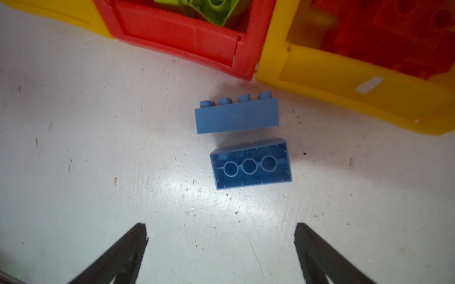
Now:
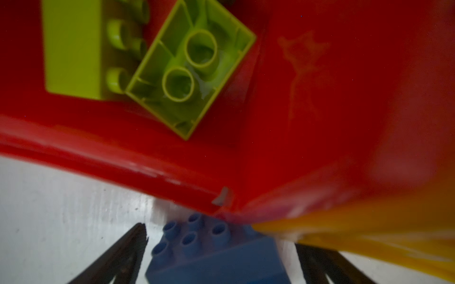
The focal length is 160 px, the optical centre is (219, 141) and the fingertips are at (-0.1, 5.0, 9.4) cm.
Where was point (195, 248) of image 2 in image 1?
[227, 100]
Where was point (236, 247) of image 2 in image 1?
[253, 101]
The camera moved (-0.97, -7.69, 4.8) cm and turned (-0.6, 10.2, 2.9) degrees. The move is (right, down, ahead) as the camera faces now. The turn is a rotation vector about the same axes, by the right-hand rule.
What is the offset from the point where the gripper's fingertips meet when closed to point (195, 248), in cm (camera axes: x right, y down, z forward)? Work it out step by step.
Same point in image 1: (227, 100)
Lens distortion: small
With the camera's turn undone = (227, 100) rotated by (0.6, -10.2, -2.9) degrees = (196, 98)
Disparity in y = 98 - 248 = -150 px
Pixels from centre = 98 - 141 = -43 px
Depth = (focal length × move down - pixels from centre × move ahead) / disparity = (160 × (-7.69) - (-43) × 4.8) / (-150) = (-1230.4 - (-206.4)) / (-150) = -1024 / (-150) = 6.8 cm
Right of the camera ≈ -1.0 cm
Down from the camera ≈ 4.3 cm
Offset = (right, down, depth) - fingertips = (-1.0, 4.3, 6.8) - (-0.1, 5.0, 9.4) = (-0.9, -0.7, -2.6) cm
Would the fingertips close on that exact spot? no
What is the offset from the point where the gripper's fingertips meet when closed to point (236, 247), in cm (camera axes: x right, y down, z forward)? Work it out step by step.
Same point in image 1: (253, 101)
Lens distortion: small
With the camera's turn undone = (253, 101) rotated by (0.6, -10.2, -2.9) degrees = (222, 99)
Disparity in y = 99 - 247 = -148 px
Pixels from centre = 99 - 141 = -42 px
Depth = (focal length × move down - pixels from centre × move ahead) / disparity = (160 × (-7.69) - (-42) × 4.8) / (-148) = (-1230.4 - (-201.6)) / (-148) = -1028.8 / (-148) = 7.0 cm
Right of the camera ≈ 0.8 cm
Down from the camera ≈ 4.3 cm
Offset = (right, down, depth) - fingertips = (0.8, 4.3, 7.0) - (-0.1, 5.0, 9.4) = (0.9, -0.7, -2.4) cm
Would the fingertips close on that exact spot? maybe
